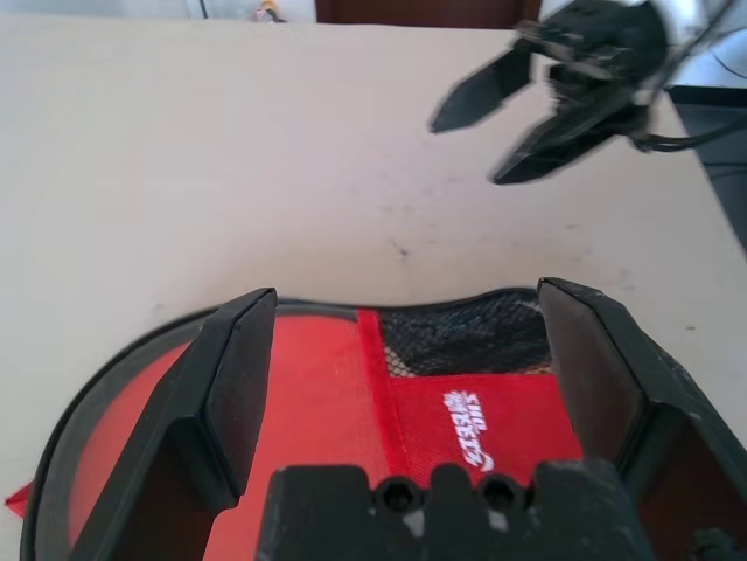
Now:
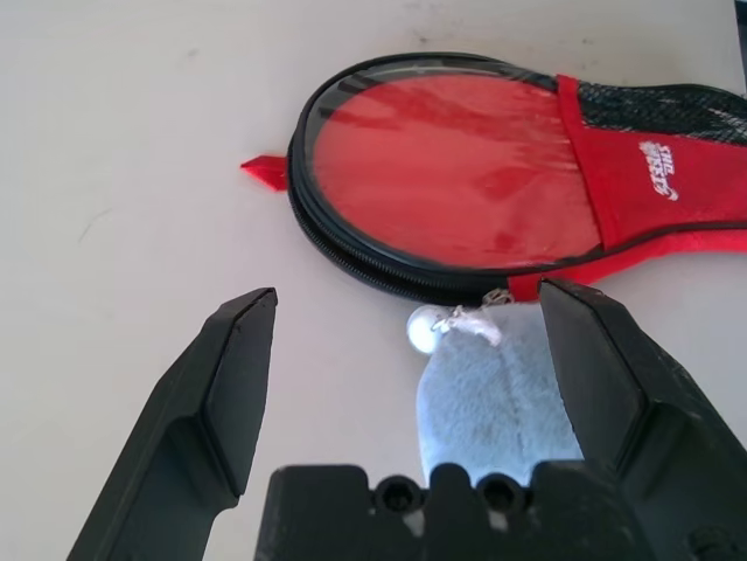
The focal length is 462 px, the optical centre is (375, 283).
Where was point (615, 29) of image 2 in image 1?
[578, 215]
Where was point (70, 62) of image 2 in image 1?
[8, 370]
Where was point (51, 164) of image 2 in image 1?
out of view
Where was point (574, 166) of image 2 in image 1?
hidden
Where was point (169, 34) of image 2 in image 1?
[120, 307]
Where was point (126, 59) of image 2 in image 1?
[72, 351]
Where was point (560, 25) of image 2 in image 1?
[524, 219]
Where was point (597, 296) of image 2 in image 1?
on the gripper
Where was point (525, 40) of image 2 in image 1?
[494, 244]
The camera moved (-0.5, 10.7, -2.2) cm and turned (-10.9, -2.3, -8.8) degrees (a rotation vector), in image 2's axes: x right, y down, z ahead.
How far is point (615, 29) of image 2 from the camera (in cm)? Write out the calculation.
Same point in image 1: (578, 215)
Lens distortion: small
Without the rotation = (578, 215) rotated by (10.9, 2.3, 8.8) degrees = (625, 156)
Parallax in y = 156 - 29 = 127 px
Pixels from centre = 156 - 283 = -127 px
Depth = (focal length × move down - pixels from centre × move ahead) / parallax = (462 × 10.7 - (-127) × (-2.2)) / 127 = (4943.4 - 279.4) / 127 = 4664 / 127 = 36.7 cm
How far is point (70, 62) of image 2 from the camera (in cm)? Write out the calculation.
Same point in image 1: (8, 370)
Lens distortion: small
Without the rotation = (8, 370) rotated by (10.9, 2.3, 8.8) degrees = (37, 227)
Parallax in y = 227 - 62 = 165 px
Pixels from centre = 227 - 283 = -56 px
Depth = (focal length × move down - pixels from centre × move ahead) / parallax = (462 × 10.7 - (-56) × (-2.2)) / 165 = (4943.4 - 123.2) / 165 = 4820.2 / 165 = 29.2 cm
